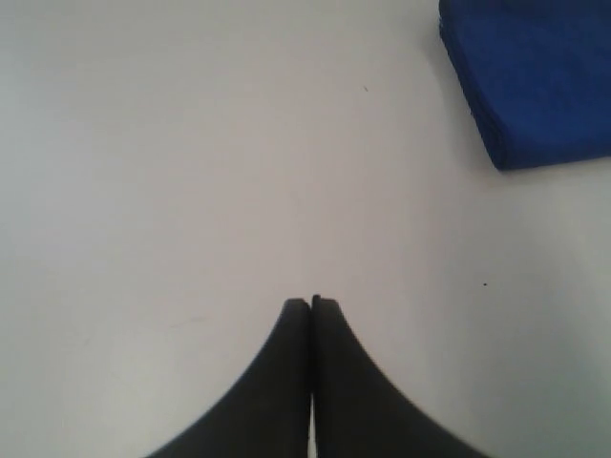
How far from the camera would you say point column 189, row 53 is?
Around 42.9 cm
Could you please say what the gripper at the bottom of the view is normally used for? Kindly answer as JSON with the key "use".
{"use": "grasping and holding objects"}
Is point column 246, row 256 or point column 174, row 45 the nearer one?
Point column 246, row 256
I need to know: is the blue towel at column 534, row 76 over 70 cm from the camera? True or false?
False
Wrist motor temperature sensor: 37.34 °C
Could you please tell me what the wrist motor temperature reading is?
37.34 °C
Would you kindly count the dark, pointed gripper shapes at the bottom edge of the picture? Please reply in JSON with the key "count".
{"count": 2}
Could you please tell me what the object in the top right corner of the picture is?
It looks like a folded dark blue cloth, such as a towel.
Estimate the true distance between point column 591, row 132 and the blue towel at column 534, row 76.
Around 6.5 cm
